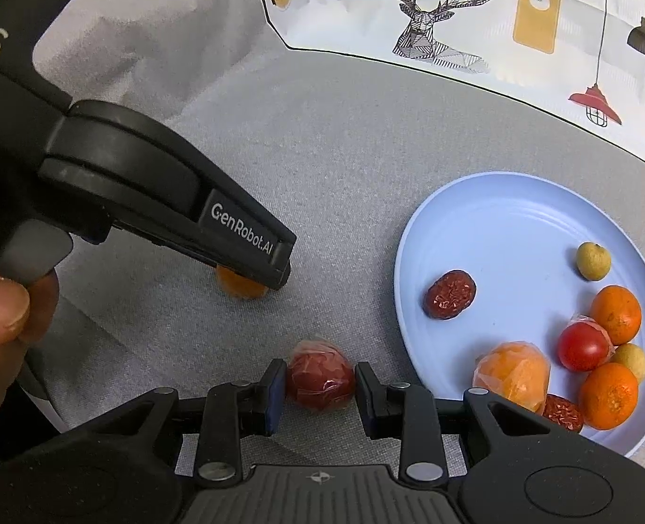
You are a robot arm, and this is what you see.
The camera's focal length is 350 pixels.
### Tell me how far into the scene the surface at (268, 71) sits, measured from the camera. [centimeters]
approximately 37.4 cm

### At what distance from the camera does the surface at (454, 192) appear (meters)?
approximately 0.215 m

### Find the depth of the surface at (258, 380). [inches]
approximately 7.0 in

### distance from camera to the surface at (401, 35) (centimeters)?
approximately 40.3 cm

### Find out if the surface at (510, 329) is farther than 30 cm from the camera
no

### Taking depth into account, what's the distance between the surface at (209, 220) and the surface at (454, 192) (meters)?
approximately 0.176 m

